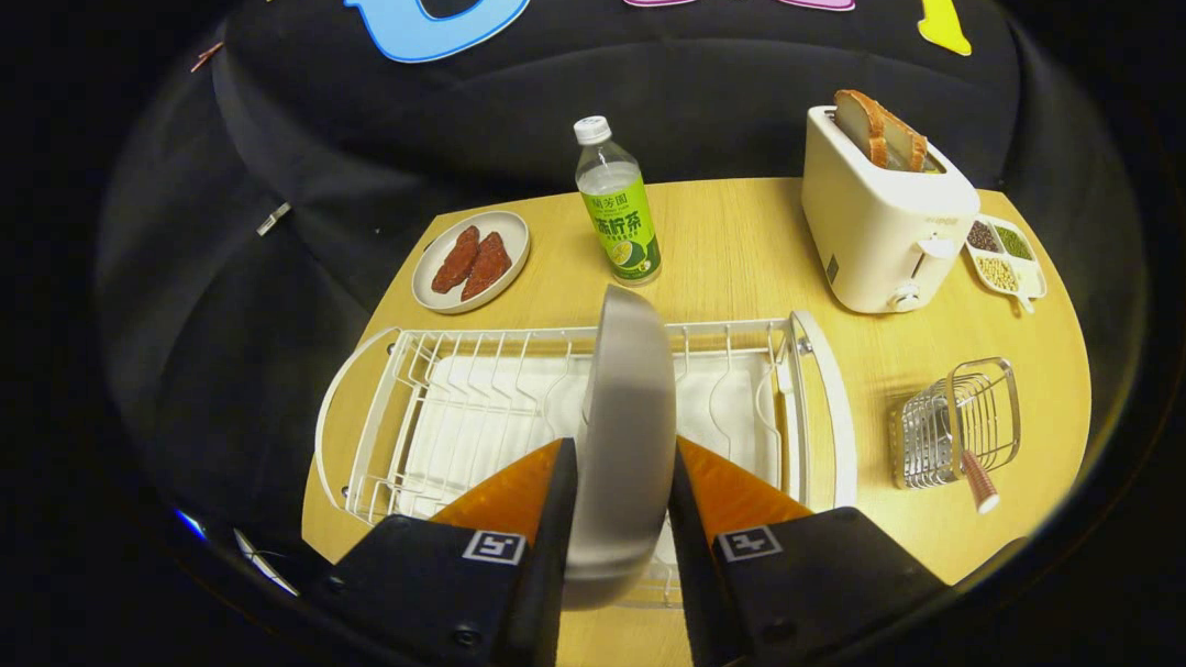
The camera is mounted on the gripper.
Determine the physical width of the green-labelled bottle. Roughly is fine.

Approximately 55 millimeters.

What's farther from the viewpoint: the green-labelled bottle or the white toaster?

It's the green-labelled bottle.

